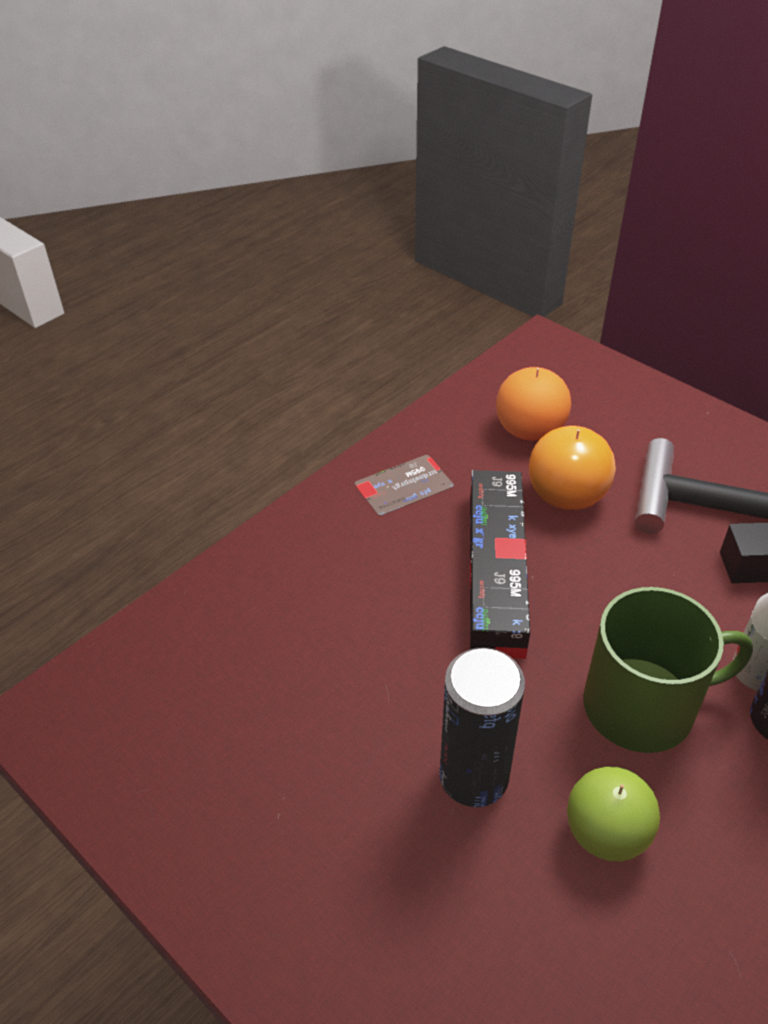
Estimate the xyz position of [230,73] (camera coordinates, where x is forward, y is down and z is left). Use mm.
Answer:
(2859, -1313, 460)

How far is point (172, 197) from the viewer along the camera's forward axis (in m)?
3.053

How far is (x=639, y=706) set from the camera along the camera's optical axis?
704mm

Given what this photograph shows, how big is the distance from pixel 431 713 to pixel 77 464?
160.9cm

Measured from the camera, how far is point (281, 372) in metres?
2.407

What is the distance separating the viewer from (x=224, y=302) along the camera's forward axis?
263.0 centimetres

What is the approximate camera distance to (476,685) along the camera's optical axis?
630 millimetres

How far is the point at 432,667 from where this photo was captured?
0.802m

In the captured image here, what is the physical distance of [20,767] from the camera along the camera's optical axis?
0.741m

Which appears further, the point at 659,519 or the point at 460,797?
the point at 659,519

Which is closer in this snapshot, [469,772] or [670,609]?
[469,772]

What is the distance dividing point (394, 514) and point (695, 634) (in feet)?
1.023

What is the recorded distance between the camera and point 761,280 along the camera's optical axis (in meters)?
1.147

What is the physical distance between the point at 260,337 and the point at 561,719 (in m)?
1.914

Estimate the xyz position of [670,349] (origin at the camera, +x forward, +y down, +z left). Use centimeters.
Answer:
(129.4, -22.0, -38.8)

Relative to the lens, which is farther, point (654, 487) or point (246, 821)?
point (654, 487)

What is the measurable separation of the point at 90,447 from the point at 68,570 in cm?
37.9
